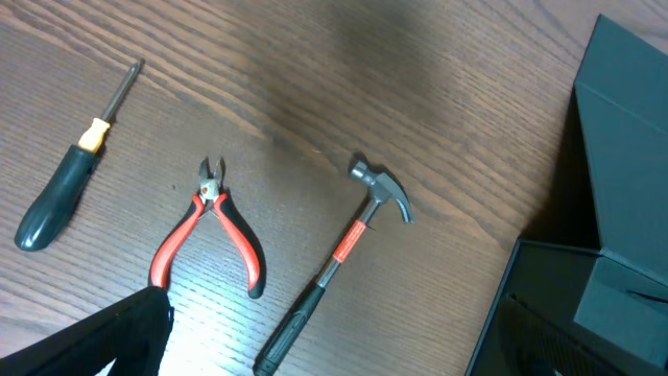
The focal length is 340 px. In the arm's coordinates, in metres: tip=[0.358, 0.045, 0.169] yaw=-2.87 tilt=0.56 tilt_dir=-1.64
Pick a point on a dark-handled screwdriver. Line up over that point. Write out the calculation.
Dark-handled screwdriver: at (49, 212)
Spot straight below the gripper: (289, 245)
Gap right in the image ≈ -0.161 m
Gap up in the image ≈ 0.025 m
Image right, in the arm's axes = (cos(yaw), sin(yaw)) = (cos(-2.87), sin(-2.87)) = (-0.963, -0.268)
Image up, in the arm's axes = (-sin(yaw), cos(yaw)) = (0.268, -0.963)
Move = gap right × image right + gap up × image up = -0.161 × (-0.963, -0.268) + 0.025 × (0.268, -0.963) = (0.162, 0.019) m
New position = tip + move = (0.358, 0.045) + (0.162, 0.019) = (0.520, 0.064) m
Distance to move = √(0.162² + 0.019²) = 0.163 m
Lined up before the move (within 0.02 m)? 0.163 ≥ 0.02, so no
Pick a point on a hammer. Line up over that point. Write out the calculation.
Hammer: at (386, 189)
Spot straight below the gripper: (289, 245)
Gap right in the image ≈ 0.077 m
Gap up in the image ≈ 0.046 m
Image right, in the arm's axes = (cos(yaw), sin(yaw)) = (cos(-2.87), sin(-2.87)) = (-0.963, -0.268)
Image up, in the arm's axes = (-sin(yaw), cos(yaw)) = (0.268, -0.963)
Move = gap right × image right + gap up × image up = 0.077 × (-0.963, -0.268) + 0.046 × (0.268, -0.963) = (-0.062, -0.065) m
New position = tip + move = (0.358, 0.045) + (-0.062, -0.065) = (0.296, -0.020) m
Distance to move = √((-0.062)² + (-0.065)²) = 0.090 m
Lined up before the move (within 0.02 m)? 0.090 ≥ 0.02, so no
